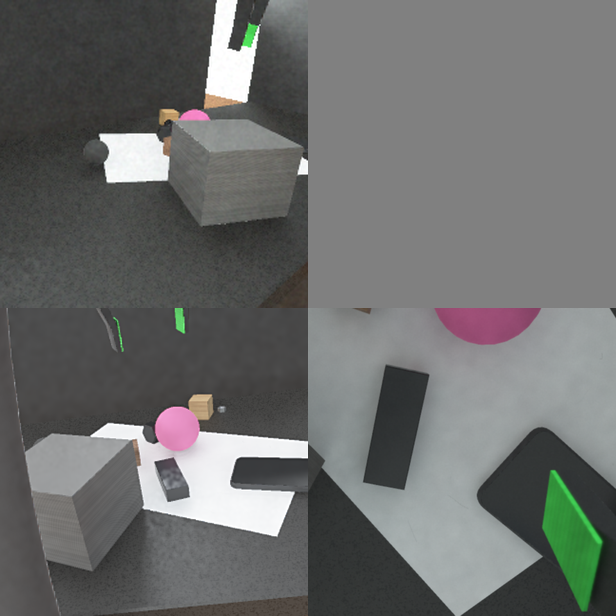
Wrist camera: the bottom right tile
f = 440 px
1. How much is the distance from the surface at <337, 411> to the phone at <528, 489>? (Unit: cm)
~14.6 centimeters
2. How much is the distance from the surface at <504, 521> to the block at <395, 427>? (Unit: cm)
~10.8 centimeters
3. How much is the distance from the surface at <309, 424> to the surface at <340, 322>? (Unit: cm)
~7.2 centimeters
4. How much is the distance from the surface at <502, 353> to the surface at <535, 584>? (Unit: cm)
~18.1 centimeters
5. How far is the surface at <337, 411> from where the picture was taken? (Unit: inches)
Around 11.7 inches.
